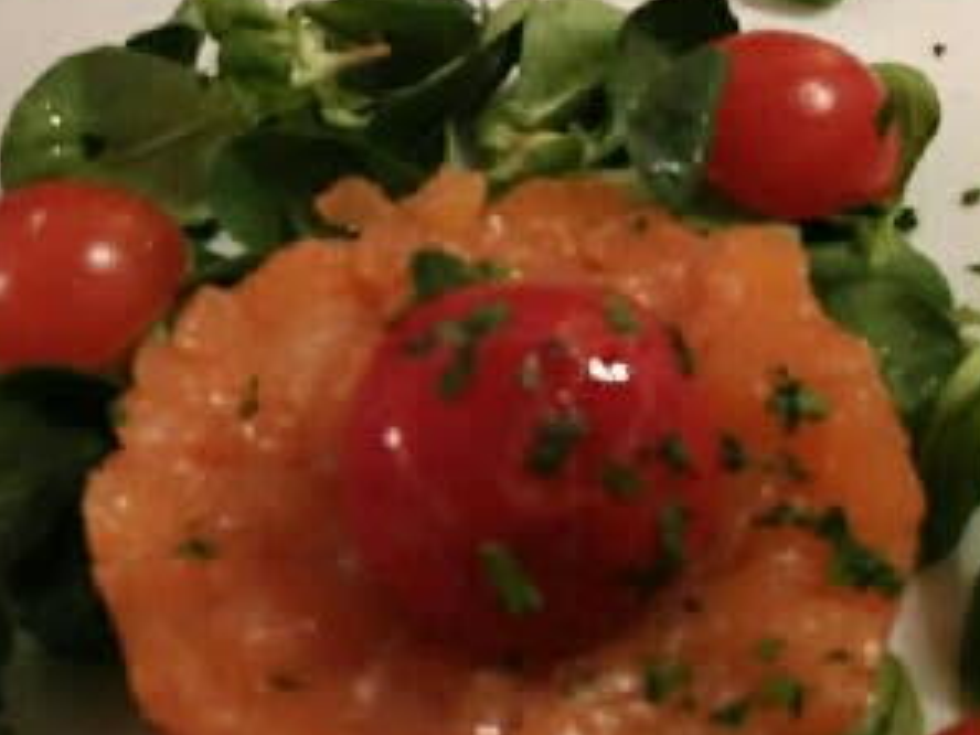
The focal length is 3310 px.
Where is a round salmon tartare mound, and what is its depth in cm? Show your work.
Pixel: (432, 713)
Edge pixels: (107, 594), (915, 547)
Span in the image = sqrt((915 - 107)**2 + (594 - 547)**2) = 809 px
Real span ~ 7.3 cm
Distance from the camera = focal length * real span / span in the image = 3310 * 7.3 / 809 = 29.9 cm
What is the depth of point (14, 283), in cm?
32.8
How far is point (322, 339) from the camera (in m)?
0.319
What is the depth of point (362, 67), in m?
0.364
